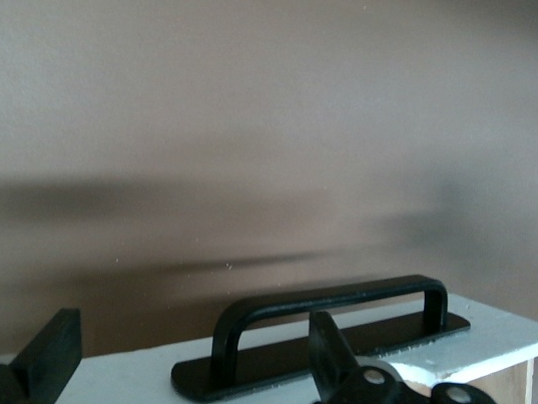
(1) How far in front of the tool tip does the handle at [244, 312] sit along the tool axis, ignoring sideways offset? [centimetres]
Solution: Roughly 2.5 centimetres.
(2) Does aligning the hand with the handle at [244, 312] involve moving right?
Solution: Yes.
